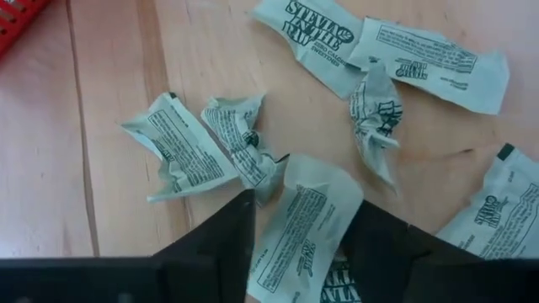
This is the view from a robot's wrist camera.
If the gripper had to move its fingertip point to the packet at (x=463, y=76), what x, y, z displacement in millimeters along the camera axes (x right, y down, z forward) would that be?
69, -51, 1
